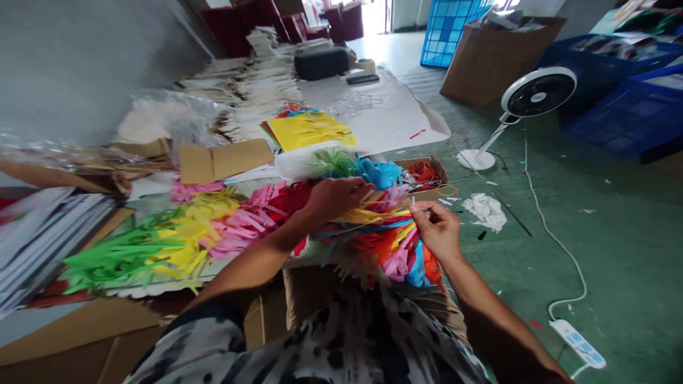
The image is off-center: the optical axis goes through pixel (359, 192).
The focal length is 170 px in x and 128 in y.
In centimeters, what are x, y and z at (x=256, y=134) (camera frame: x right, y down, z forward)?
(-32.7, -24.6, 53.4)

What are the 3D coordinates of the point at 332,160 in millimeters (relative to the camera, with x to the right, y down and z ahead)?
(-64, -106, 413)

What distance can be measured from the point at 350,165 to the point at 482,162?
61.58 inches

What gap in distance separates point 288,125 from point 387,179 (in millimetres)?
351

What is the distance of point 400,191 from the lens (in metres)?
0.405

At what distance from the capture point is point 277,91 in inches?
25.40

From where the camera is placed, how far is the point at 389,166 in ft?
1.458

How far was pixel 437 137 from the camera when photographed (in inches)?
20.99

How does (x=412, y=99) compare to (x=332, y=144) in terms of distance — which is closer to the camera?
(x=332, y=144)

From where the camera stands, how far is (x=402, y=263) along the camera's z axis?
305 mm

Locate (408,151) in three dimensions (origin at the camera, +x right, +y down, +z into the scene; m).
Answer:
(0.487, -0.534, 1.637)

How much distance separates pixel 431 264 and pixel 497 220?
18.2 cm

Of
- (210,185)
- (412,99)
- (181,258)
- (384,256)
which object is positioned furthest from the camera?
(412,99)

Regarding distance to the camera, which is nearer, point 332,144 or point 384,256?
point 384,256

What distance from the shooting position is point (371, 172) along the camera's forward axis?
16.33 inches

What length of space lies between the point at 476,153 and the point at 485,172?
0.975 ft

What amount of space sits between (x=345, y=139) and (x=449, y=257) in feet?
1.593

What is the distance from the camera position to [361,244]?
0.985ft

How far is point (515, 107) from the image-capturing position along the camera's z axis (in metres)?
0.865

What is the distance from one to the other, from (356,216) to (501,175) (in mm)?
1643

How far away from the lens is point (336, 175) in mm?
398

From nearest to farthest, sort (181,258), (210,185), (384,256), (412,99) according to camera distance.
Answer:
(384,256) < (181,258) < (210,185) < (412,99)

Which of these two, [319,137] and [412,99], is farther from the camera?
[412,99]
